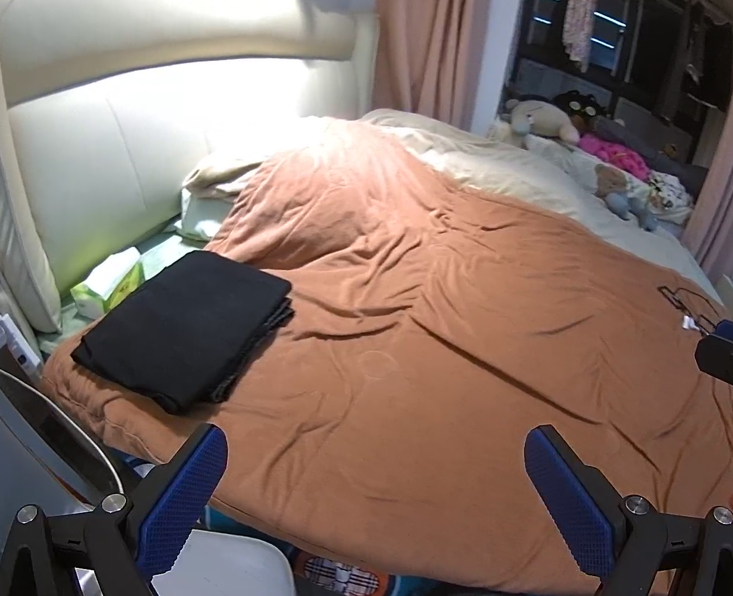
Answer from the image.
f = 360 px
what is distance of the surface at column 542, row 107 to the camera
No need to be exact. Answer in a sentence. The estimated depth of the surface at column 542, row 107 from the camera is 146 centimeters.
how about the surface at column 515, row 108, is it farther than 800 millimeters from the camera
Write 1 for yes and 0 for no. 1
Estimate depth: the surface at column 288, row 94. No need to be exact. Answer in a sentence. The camera sees the surface at column 288, row 94 at a depth of 107 centimeters.
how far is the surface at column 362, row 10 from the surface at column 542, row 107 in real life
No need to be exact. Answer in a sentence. The 3D distance between the surface at column 542, row 107 and the surface at column 362, row 10 comes to 98 centimeters.
